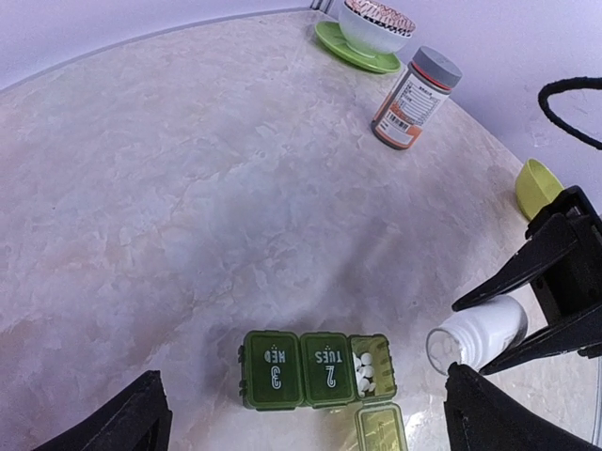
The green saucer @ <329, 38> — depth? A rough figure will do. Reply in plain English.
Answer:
Maybe 45 cm.
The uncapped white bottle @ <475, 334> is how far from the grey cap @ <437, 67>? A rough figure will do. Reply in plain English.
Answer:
approx 24 cm
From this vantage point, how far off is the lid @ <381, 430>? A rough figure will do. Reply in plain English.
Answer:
15 cm, roughly.
